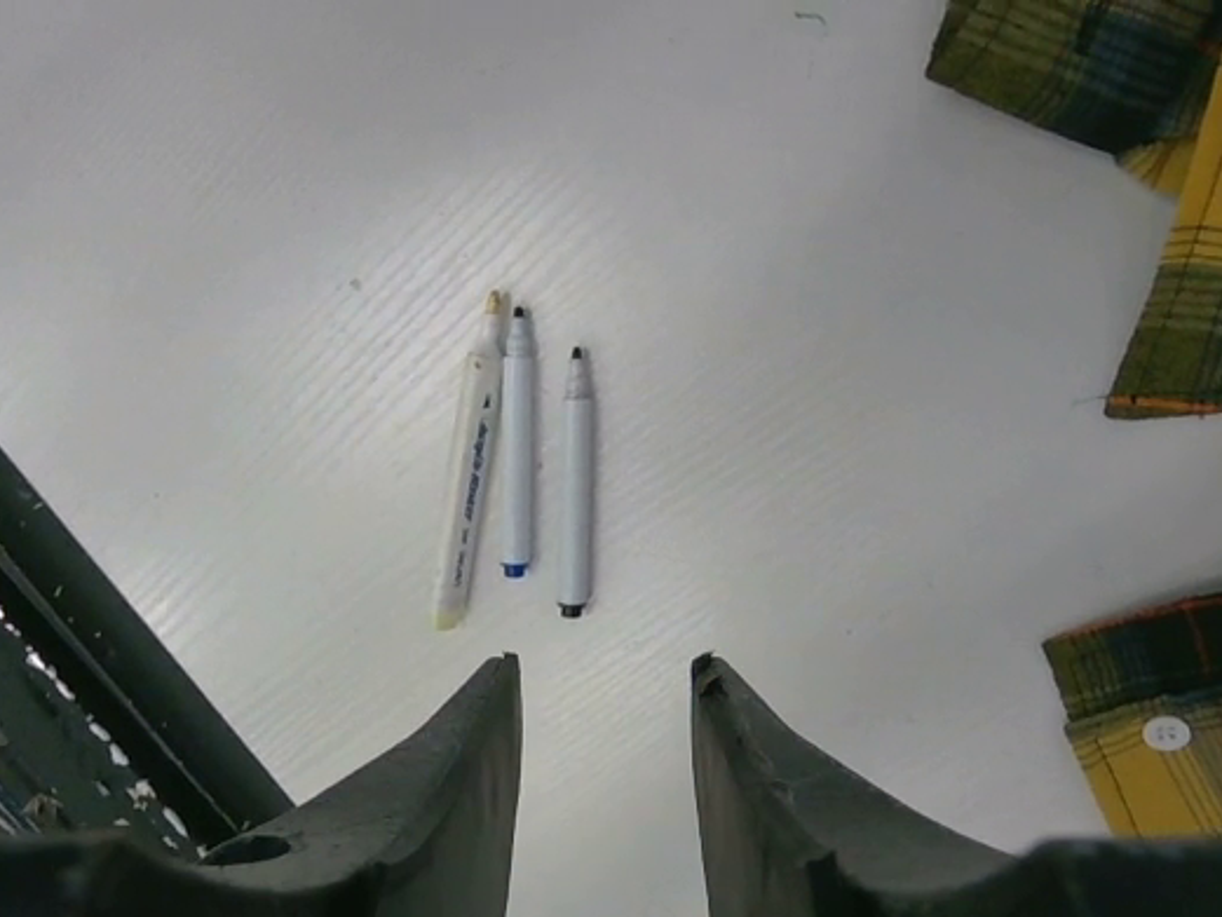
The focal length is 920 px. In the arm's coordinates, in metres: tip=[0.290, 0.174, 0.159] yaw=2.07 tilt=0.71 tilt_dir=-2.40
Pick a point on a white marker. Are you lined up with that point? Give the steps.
White marker: pixel (484, 364)
Where the gripper would land if lowered vertically: (701, 524)
Error right in the picture ≈ -0.068 m
Error up in the picture ≈ 0.049 m
Picture right, in the arm's axes = (cos(yaw), sin(yaw)) = (cos(2.07), sin(2.07)) = (-0.479, 0.878)
Picture up, in the arm's axes = (-sin(yaw), cos(yaw)) = (-0.878, -0.479)
Move = error right * picture right + error up * picture up = -0.068 * (-0.479, 0.878) + 0.049 * (-0.878, -0.479) = (-0.010, -0.083) m
New position = tip + move = (0.290, 0.174) + (-0.010, -0.083) = (0.280, 0.091) m
Distance to move = sqrt((-0.010)^2 + (-0.083)^2) = 0.084 m
Lined up (within 0.02 m)? 0.084 >= 0.02, so no
